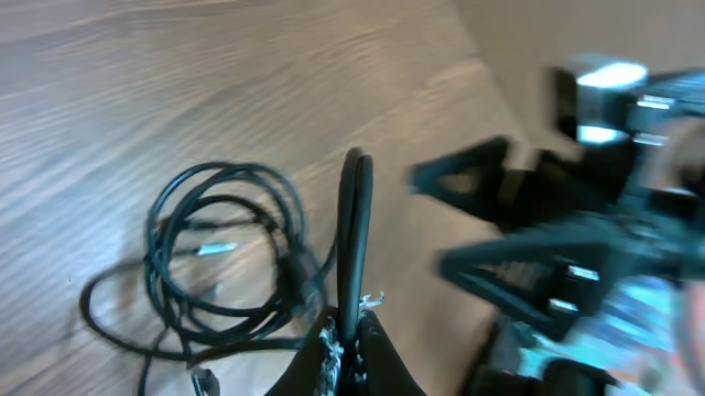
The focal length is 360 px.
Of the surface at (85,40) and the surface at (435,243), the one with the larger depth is the surface at (435,243).
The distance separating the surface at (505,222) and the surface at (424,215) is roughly 27.4 centimetres.
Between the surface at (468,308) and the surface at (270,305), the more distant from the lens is the surface at (468,308).
